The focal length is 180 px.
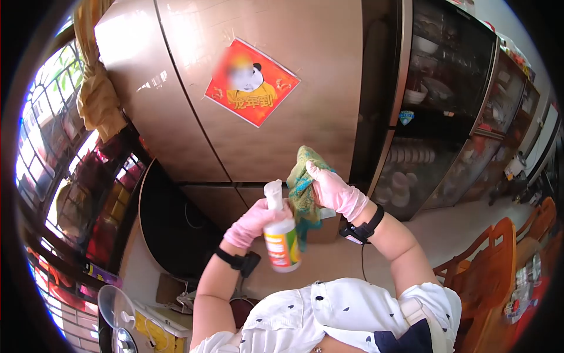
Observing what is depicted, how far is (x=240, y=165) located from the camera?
0.709m

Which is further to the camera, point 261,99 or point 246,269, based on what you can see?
point 261,99

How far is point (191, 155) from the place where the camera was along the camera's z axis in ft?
2.156

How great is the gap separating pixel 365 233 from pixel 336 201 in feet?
0.335

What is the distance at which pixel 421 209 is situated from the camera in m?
1.310

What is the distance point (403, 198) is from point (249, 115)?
1305 millimetres

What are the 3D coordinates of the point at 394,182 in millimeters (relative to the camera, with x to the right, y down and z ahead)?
(737, 23, 1162)

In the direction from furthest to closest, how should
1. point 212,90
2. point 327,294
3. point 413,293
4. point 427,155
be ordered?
point 427,155 > point 212,90 > point 327,294 > point 413,293

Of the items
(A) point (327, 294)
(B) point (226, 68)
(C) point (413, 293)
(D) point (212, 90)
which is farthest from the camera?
(D) point (212, 90)

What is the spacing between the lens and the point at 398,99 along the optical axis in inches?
21.99

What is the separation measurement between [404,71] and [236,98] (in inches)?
22.45

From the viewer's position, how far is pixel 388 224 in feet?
1.093

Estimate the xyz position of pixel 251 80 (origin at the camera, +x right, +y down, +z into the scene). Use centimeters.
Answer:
(-10.8, -25.9, 42.0)

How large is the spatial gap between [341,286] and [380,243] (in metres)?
0.138

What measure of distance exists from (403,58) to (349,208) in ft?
1.778

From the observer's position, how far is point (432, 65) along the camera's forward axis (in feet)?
2.483

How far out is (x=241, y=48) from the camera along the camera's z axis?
346mm

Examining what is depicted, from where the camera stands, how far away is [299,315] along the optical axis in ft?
0.724

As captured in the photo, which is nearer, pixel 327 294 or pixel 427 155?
pixel 327 294

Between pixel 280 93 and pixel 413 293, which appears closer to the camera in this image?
pixel 413 293

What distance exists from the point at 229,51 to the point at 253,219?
40.7cm

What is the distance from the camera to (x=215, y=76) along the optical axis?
1.342 ft

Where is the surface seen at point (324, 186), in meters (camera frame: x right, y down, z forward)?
(0.064, 0.014, 0.361)
